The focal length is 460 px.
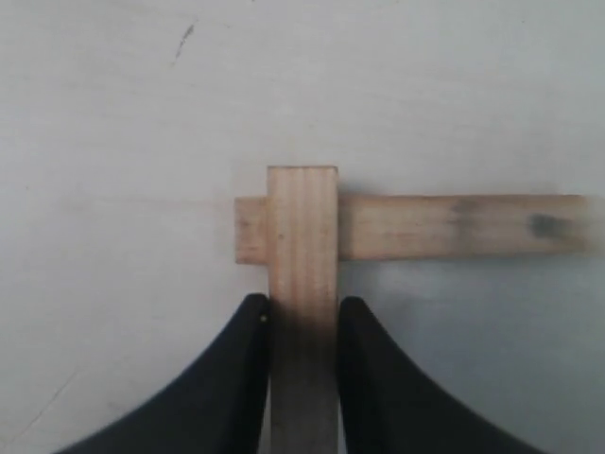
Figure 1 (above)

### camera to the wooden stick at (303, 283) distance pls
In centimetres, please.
I'd estimate 11.2 cm.

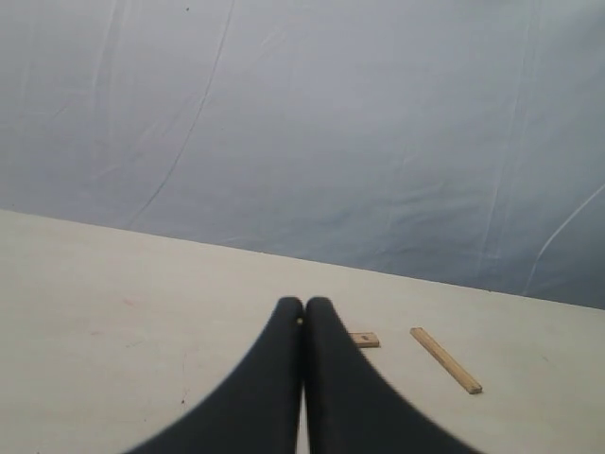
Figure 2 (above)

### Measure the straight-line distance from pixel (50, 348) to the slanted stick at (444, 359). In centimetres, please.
Approximately 41.9 cm.

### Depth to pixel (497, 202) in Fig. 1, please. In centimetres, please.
Somewhere near 12.6 cm.

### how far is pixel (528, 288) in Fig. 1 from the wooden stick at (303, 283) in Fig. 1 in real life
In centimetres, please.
8.9 cm or so.

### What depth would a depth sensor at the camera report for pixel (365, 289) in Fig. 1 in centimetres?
Roughly 14.5 cm.

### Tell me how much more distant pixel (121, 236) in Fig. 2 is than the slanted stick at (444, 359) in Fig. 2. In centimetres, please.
by 10.0 cm

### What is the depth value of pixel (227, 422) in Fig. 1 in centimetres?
It's roughly 6.5 cm from the lens.

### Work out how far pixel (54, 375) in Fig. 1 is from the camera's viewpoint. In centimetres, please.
About 13.1 cm.

